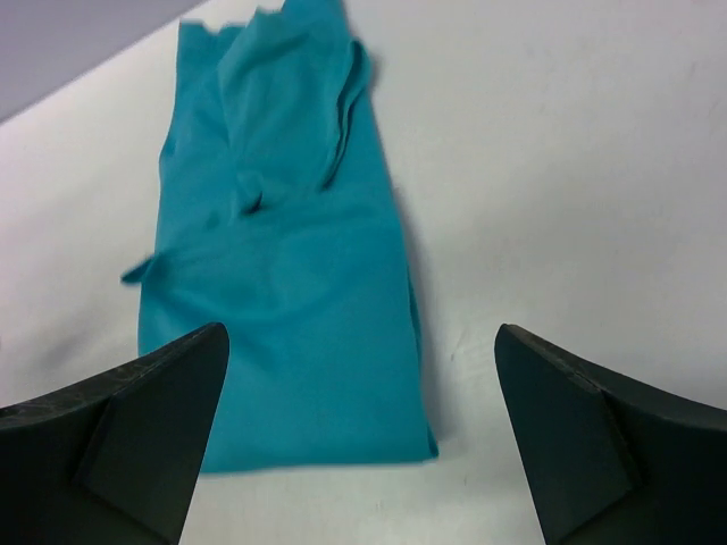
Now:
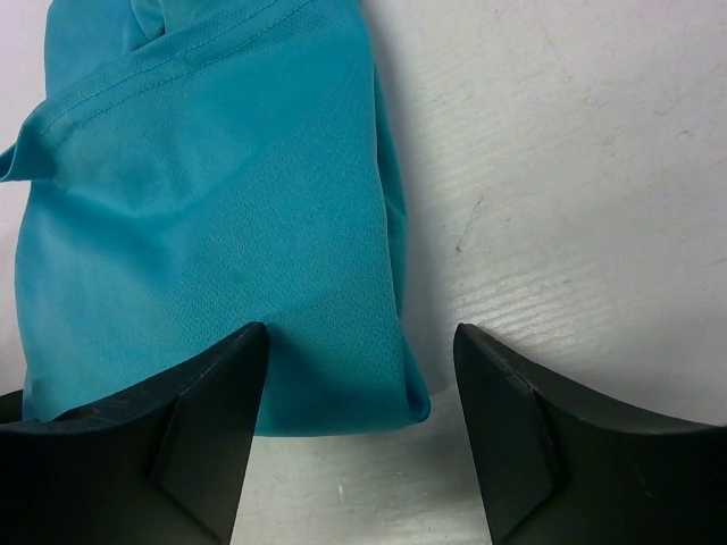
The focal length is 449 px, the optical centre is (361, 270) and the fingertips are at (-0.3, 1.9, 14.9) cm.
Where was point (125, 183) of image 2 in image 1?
[230, 297]
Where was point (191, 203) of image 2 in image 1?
[279, 315]
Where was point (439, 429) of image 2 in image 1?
[444, 465]
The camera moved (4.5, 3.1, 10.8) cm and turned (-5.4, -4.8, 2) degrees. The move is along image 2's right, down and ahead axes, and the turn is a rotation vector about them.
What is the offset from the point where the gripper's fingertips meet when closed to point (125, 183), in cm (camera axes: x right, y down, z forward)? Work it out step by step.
Same point in image 1: (230, 297)
Lens distortion: small
With the camera's turn undone = (230, 297) rotated by (5.4, 4.8, -2) degrees = (270, 258)
Parallax in x = 270 - 125 = 145 px
Pixels from centre = 270 - 361 = -91 px
Depth = (focal length * move right - pixels from centre * move ahead) / parallax = (449 * 4.5 - (-91) * 10.8) / 145 = (2020.5 - (-982.8)) / 145 = 3003.3 / 145 = 20.7 cm
Right of the camera = (x - centre x) * depth / focal length = (125 - 361) * 20.7 / 449 = -10.9 cm
Down from the camera = (y - centre y) * depth / focal length = (183 - 270) * 20.7 / 449 = -4.0 cm
Offset = (right, down, depth) - fingertips = (-10.9, -4.0, 20.7) - (-0.3, 1.9, 14.9) = (-10.6, -5.9, 5.8) cm
Between the fingers? no
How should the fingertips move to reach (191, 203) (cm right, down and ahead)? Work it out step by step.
Same point in image 1: (279, 315)
Lens distortion: small
With the camera's turn undone = (279, 315) rotated by (5.4, 4.8, -2) degrees = (319, 274)
Parallax in x = 319 - 191 = 128 px
Pixels from centre = 319 - 361 = -42 px
Depth = (focal length * move right - pixels from centre * move ahead) / parallax = (449 * 4.5 - (-42) * 10.8) / 128 = (2020.5 - (-453.6)) / 128 = 2474.1 / 128 = 19.3 cm
Right of the camera = (x - centre x) * depth / focal length = (191 - 361) * 19.3 / 449 = -7.3 cm
Down from the camera = (y - centre y) * depth / focal length = (203 - 270) * 19.3 / 449 = -2.9 cm
Offset = (right, down, depth) - fingertips = (-7.3, -2.9, 19.3) - (-0.3, 1.9, 14.9) = (-7.0, -4.8, 4.4) cm
Between the fingers? no
